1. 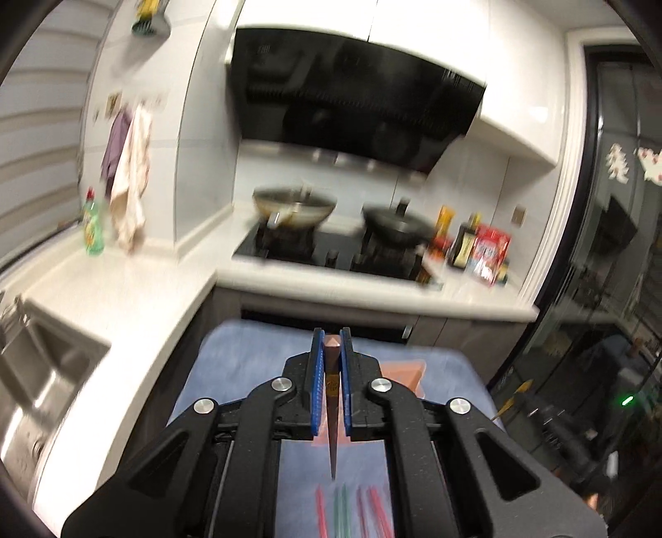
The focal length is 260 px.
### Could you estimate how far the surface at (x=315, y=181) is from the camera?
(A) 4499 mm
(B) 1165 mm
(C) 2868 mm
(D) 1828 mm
(B)

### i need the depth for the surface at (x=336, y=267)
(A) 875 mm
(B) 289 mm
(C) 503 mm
(A)

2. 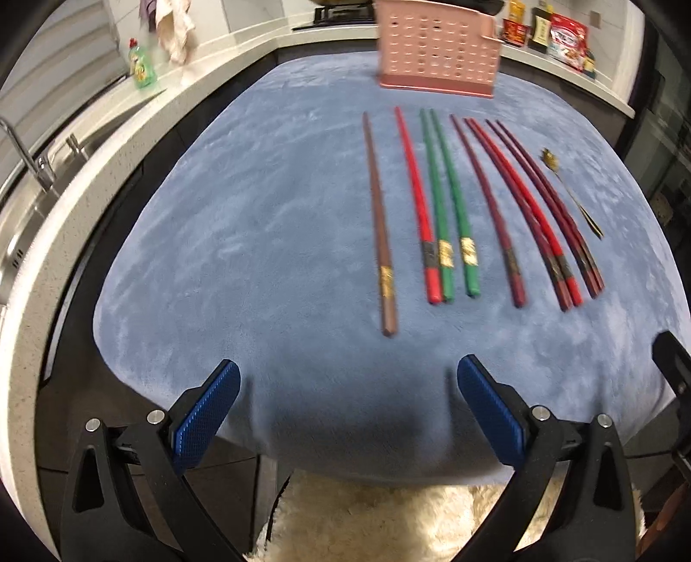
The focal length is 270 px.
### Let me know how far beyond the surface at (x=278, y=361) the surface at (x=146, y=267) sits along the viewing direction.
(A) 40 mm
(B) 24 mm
(A)

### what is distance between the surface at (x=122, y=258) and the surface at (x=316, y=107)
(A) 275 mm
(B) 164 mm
(A)

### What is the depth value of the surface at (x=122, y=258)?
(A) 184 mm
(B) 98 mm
(A)

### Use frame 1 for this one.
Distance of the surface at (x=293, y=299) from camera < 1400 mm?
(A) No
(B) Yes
(B)

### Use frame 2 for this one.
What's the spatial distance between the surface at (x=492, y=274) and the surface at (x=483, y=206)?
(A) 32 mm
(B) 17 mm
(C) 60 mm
(C)

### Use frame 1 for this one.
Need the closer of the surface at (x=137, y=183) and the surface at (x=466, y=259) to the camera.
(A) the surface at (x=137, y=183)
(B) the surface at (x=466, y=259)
(A)

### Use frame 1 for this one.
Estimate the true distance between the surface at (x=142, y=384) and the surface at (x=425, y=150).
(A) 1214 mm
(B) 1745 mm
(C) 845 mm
(A)

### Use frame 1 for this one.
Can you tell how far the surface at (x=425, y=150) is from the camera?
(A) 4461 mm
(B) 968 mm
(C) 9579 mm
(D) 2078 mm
(B)

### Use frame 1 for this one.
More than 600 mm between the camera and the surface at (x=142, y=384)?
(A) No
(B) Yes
(A)

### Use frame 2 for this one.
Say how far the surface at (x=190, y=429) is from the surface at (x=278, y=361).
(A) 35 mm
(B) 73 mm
(B)

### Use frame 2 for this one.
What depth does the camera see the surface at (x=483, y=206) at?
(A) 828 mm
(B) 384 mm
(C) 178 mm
(C)

